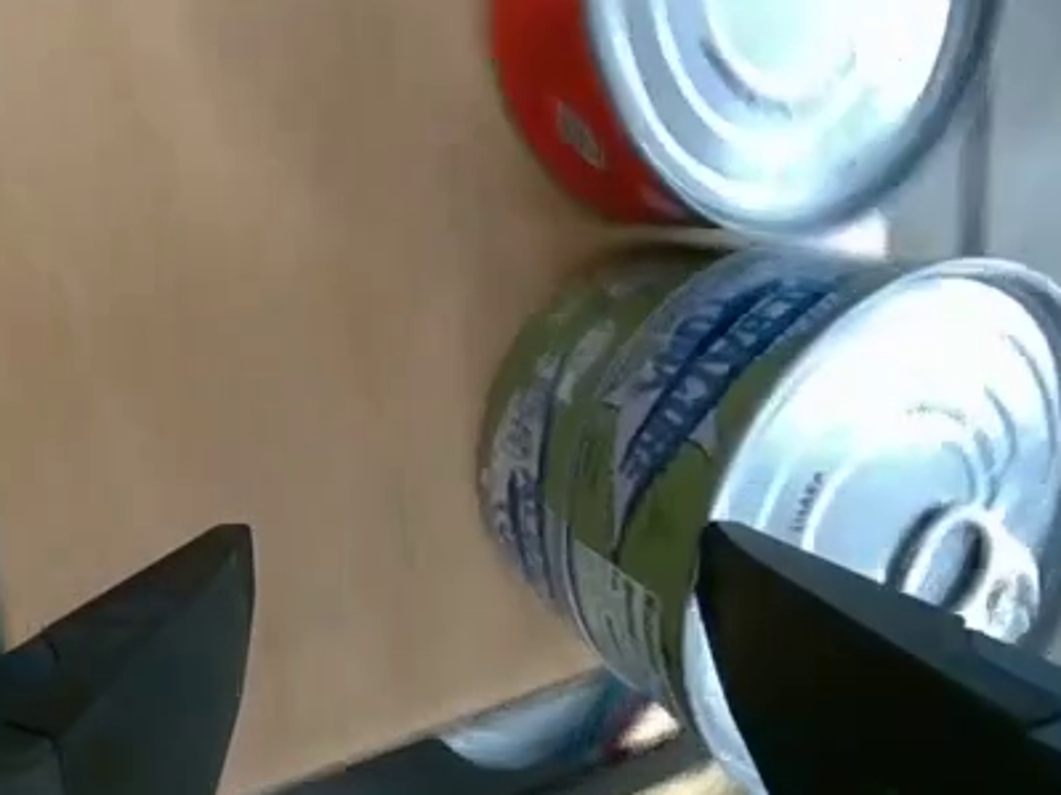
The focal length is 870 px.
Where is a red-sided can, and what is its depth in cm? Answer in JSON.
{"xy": [748, 65], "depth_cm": 13.6}
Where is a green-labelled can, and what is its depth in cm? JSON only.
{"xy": [788, 501], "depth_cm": 12.0}
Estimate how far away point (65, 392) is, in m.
0.139
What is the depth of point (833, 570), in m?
0.089
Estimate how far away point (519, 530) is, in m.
0.159
